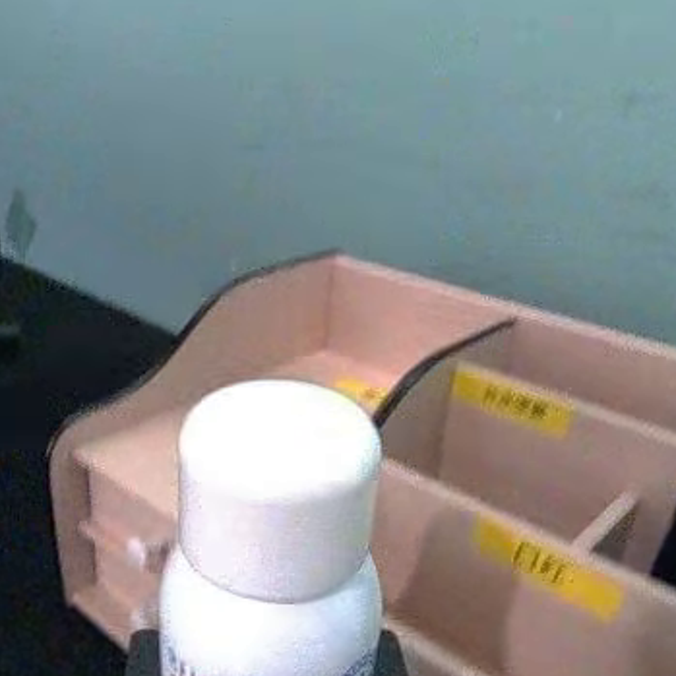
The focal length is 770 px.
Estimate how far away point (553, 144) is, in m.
0.393
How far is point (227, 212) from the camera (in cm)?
58.9
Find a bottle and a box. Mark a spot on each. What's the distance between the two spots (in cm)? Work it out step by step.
Bottle: at (272, 537), depth ≈ 11.3 cm
Box: at (543, 661), depth ≈ 25.8 cm
Difference across the image ≈ 12.0 cm
Depth difference = 25.8 - 11.3 = 14.5 cm
Distance = √(difference across the image² + depth difference²) = √(12.0² + 14.5²) = 18.8 cm
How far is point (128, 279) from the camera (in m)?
0.717
